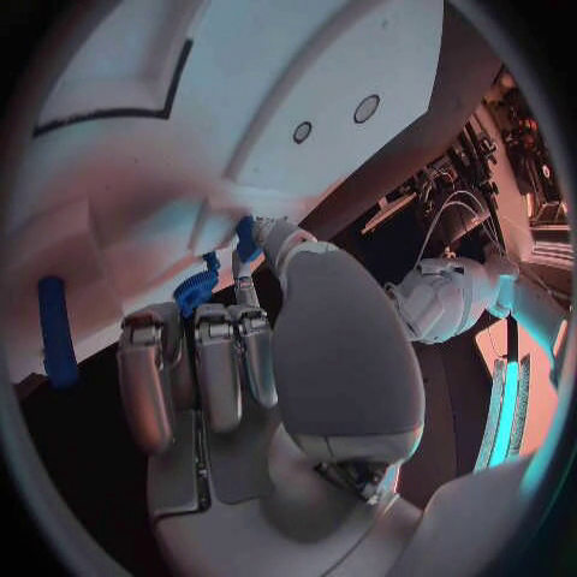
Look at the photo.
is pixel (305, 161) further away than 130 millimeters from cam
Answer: no
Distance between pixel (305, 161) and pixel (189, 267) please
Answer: My estimate is 13.3 centimeters.
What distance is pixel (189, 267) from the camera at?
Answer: Somewhere near 14.7 centimeters.
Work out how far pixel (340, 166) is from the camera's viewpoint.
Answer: 13.4 centimeters or so.
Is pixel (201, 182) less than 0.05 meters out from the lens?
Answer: no
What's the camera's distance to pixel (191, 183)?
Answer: Depth: 7.1 centimeters.
